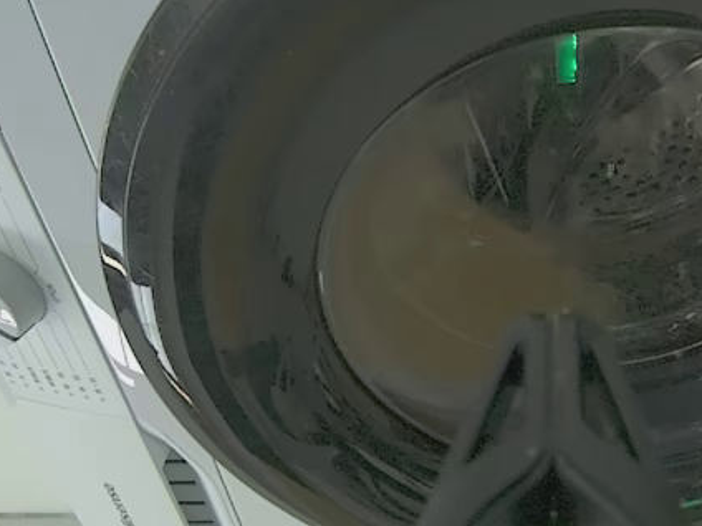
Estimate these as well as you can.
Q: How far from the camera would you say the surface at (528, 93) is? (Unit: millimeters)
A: Somewhere near 350 mm.
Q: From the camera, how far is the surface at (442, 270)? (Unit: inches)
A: The camera is 17.6 in from the surface at (442, 270).
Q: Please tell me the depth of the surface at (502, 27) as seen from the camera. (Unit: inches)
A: Roughly 11.9 in from the viewpoint.
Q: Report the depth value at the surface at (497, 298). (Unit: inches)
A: Its depth is about 18.0 in.
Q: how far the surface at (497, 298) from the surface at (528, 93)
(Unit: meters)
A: roughly 0.143 m
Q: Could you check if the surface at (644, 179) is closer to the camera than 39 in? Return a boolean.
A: true
